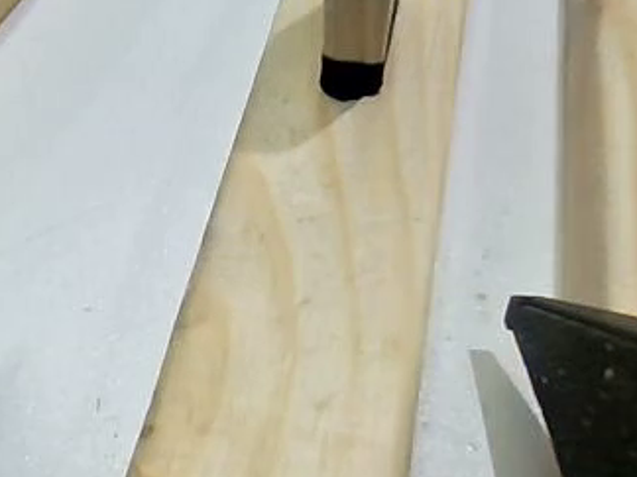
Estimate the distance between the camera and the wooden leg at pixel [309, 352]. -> 8.8cm
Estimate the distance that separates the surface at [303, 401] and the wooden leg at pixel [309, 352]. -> 0.7cm
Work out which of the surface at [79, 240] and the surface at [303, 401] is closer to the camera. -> the surface at [303, 401]
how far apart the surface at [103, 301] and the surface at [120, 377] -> 1.6cm
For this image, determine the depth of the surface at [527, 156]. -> 14.0cm
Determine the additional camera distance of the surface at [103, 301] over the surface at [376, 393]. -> 2.6cm
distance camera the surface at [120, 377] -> 10.7cm
